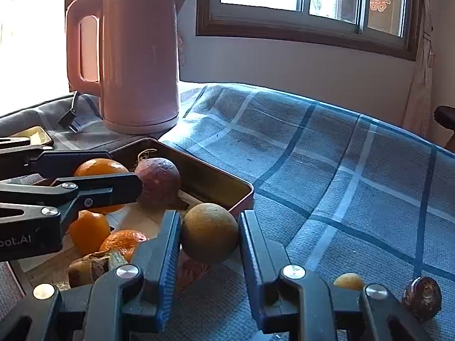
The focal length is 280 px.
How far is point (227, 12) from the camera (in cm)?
118.0
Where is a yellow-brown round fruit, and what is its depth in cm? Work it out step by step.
Position in the image: (209, 231)
Endpoints: (209, 203), (209, 264)
Size in the image = 264 - 203 = 61 px
True size: about 2.6 cm
Depth = focal length * true size / size in the image = 280 * 2.6 / 61 = 11.9 cm
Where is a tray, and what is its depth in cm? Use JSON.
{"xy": [204, 182], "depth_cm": 28.3}
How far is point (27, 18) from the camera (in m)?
0.929
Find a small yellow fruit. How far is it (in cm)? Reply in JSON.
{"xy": [351, 281], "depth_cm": 17.0}
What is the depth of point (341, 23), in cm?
144.7
